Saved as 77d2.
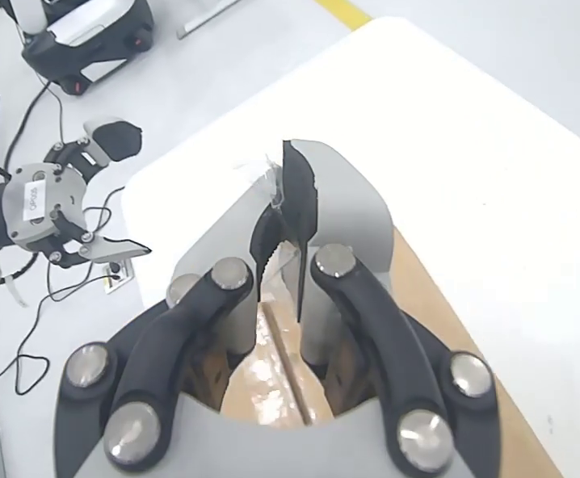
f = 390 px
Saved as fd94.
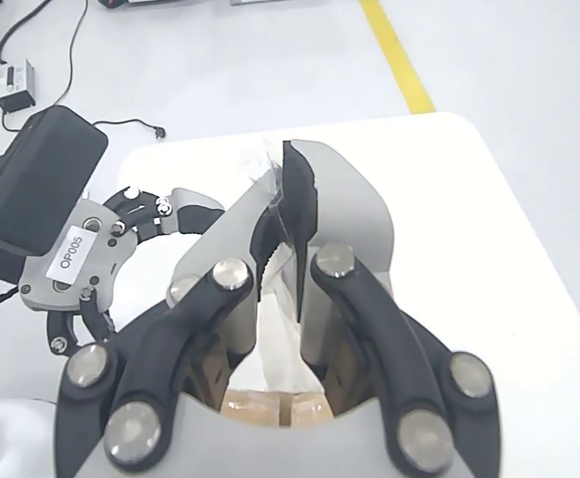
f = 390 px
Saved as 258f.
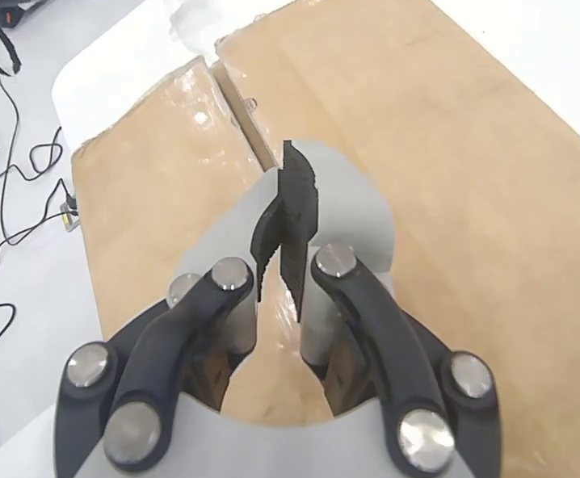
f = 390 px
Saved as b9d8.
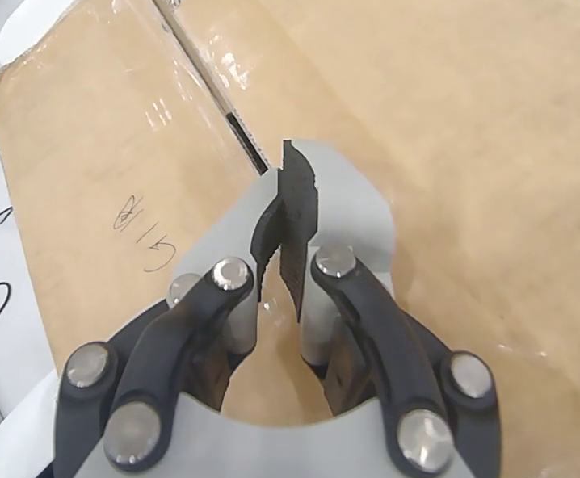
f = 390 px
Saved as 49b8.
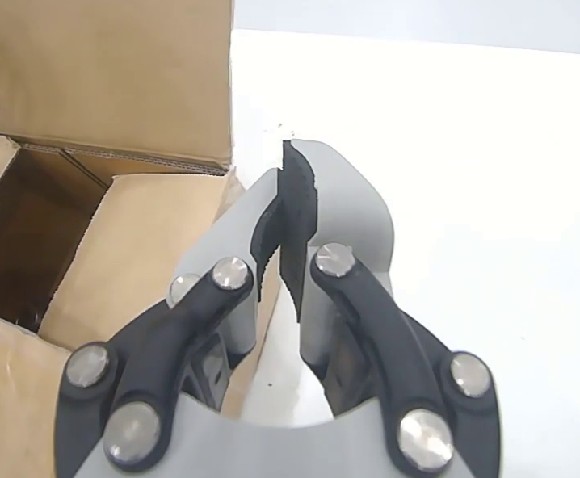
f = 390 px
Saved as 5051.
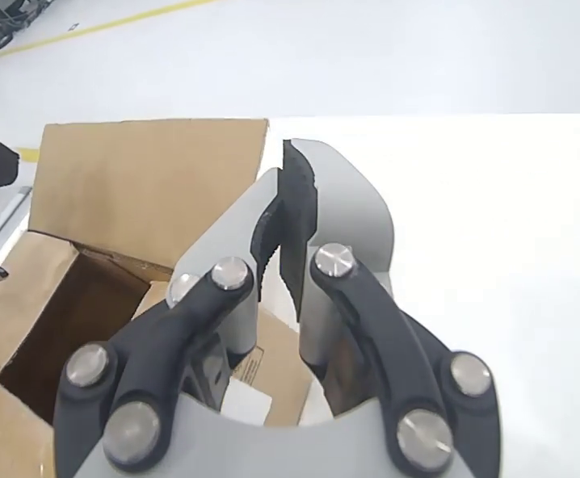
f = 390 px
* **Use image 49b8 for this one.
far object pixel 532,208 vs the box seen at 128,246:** pixel 532,208
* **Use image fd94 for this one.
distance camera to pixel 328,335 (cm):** 9.3
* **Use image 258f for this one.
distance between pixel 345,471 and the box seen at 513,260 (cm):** 12.0
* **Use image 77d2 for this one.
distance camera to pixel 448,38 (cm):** 126.3
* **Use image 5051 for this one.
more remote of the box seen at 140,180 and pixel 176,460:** box seen at 140,180
